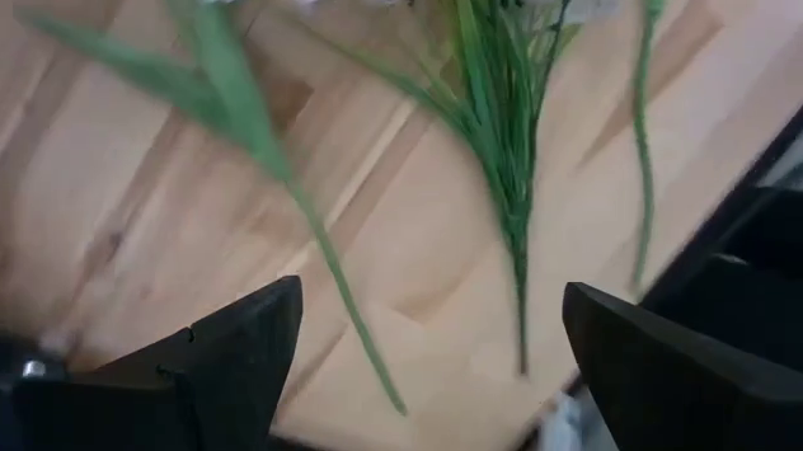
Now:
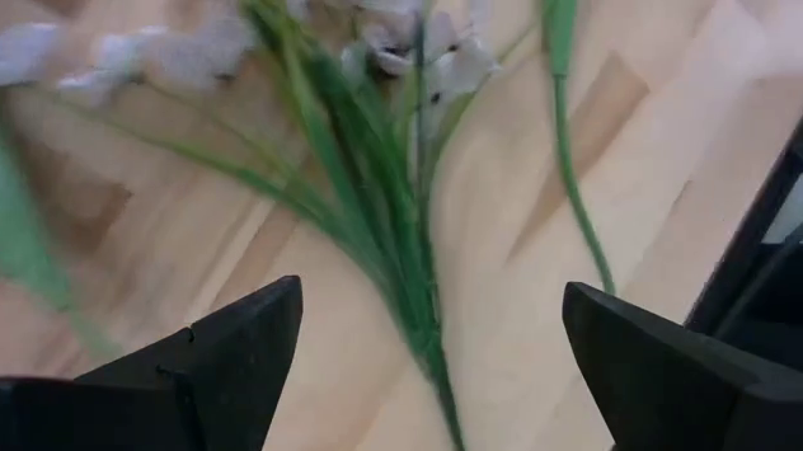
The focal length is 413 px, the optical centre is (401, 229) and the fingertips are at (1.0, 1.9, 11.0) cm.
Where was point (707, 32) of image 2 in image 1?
out of view
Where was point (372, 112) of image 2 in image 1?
[515, 36]
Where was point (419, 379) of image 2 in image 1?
[503, 251]
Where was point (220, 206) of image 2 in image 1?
[377, 102]
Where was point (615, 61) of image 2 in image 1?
out of view
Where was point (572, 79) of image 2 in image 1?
[662, 13]
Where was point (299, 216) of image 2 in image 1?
[435, 114]
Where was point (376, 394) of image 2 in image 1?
[471, 260]
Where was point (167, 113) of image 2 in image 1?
[350, 23]
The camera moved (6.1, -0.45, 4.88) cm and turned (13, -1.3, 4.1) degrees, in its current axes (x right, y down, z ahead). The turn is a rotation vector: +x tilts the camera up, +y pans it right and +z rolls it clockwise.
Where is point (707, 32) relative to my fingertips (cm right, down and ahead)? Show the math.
In image 1: out of view, so can't triangulate
Depth by eye: about 21.9 cm
Right of the camera: about 16.4 cm
Down from the camera: about -10.6 cm
Offset = (right, down, depth) - fingertips = (16.4, -10.6, 21.9) - (1.0, 1.9, 11.0) = (15.4, -12.5, 10.9) cm
Between the fingers? no
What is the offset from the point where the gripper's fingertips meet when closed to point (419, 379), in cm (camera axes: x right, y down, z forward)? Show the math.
In image 1: (503, 251)
Lens distortion: small
With the camera's turn undone = (503, 251) rotated by (-13, 1.3, -4.1) degrees = (522, 340)
Parallax in x = 522 - 419 = 103 px
Pixels from centre = 522 - 401 = 121 px
Depth = (focal length * move right - pixels from centre * move ahead) / parallax = (413 * 6.1 - 121 * 4.88) / 103 = (2519.3 - 590.48) / 103 = 1928.82 / 103 = 18.7 cm
Right of the camera = (x - centre x) * depth / focal length = (419 - 401) * 18.7 / 413 = 0.8 cm
Down from the camera = (y - centre y) * depth / focal length = (379 - 229) * 18.7 / 413 = 6.8 cm
Offset = (right, down, depth) - fingertips = (0.8, 6.8, 18.7) - (1.0, 1.9, 11.0) = (-0.2, 4.9, 7.7) cm
Between the fingers? no
